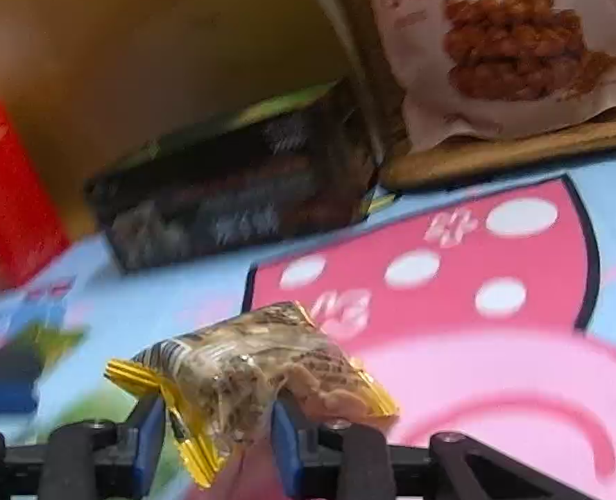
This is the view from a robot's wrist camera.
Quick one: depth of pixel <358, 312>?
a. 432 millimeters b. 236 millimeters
b

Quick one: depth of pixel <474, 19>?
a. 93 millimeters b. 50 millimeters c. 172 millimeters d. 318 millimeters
d

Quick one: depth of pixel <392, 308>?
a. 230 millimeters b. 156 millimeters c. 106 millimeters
a

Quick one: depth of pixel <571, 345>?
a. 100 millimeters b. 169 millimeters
b

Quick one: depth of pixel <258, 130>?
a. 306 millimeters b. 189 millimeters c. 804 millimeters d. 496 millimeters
a

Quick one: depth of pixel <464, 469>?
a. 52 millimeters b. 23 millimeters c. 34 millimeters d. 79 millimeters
d

